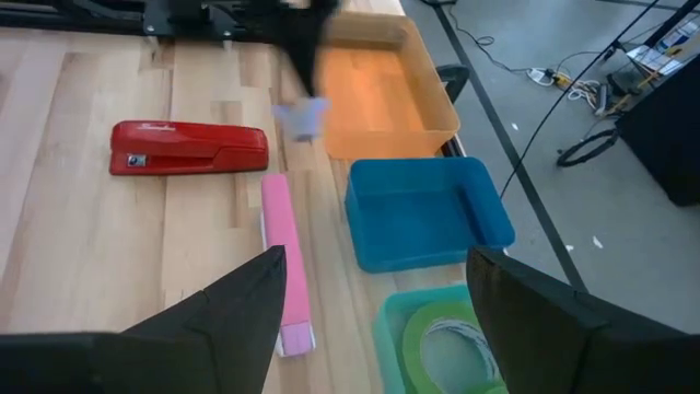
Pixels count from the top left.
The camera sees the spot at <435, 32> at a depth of 2289 millimetres.
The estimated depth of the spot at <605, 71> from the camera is 2485 millimetres.
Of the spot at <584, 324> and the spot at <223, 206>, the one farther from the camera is the spot at <223, 206>.
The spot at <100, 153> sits 424 millimetres from the camera.
